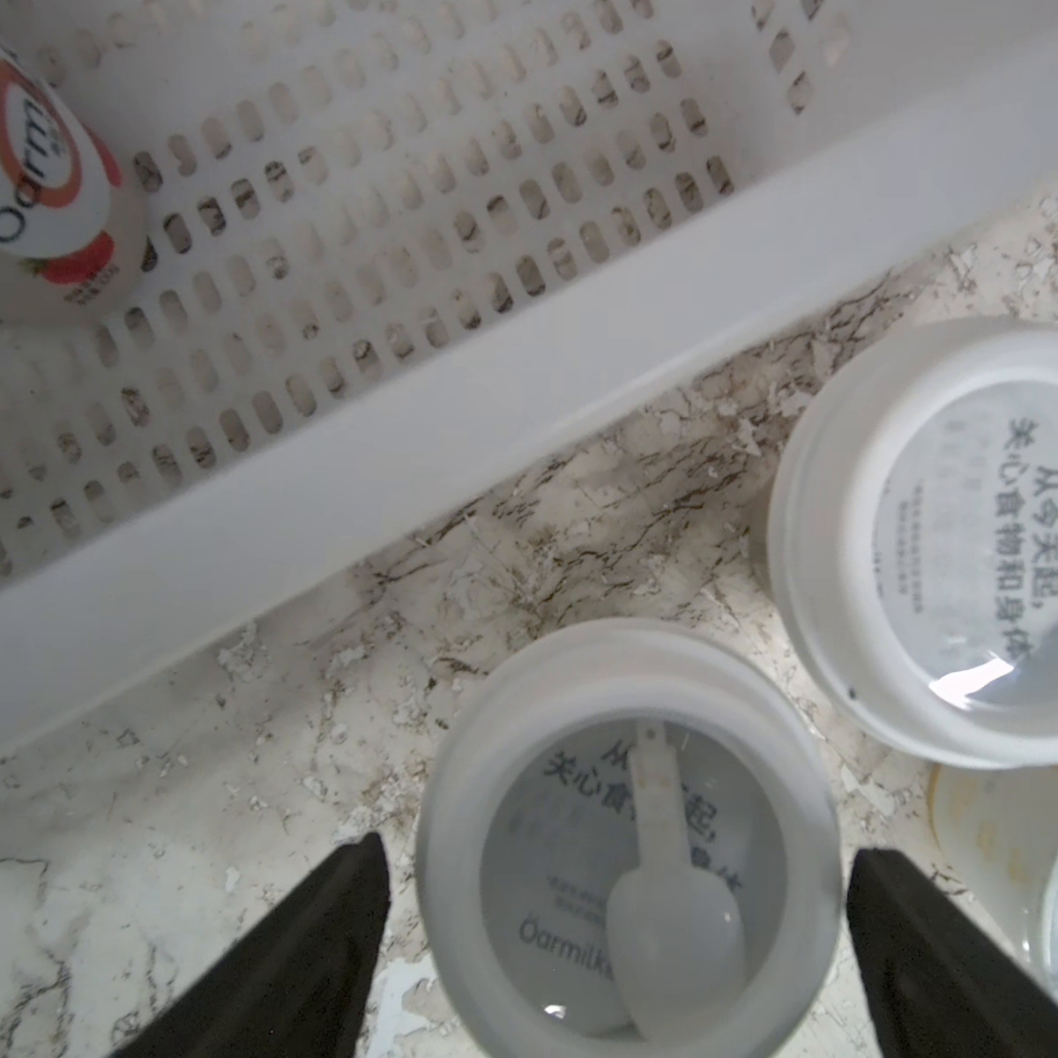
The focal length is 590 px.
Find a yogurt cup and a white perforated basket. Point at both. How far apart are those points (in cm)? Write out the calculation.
Yogurt cup: pixel (510, 751), depth: about 9.0 cm
White perforated basket: pixel (487, 211), depth: about 16.0 cm
Difference across the image: about 11.5 cm
Depth difference = 16.0 - 9.0 = 7.0 cm
Total distance = sqrt(difference across the image^2 + depth difference^2) = sqrt(11.5^2 + 7.0^2) = 13.5 cm
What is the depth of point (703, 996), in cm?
9.4
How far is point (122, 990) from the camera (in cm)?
16.1
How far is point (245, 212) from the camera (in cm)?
15.9
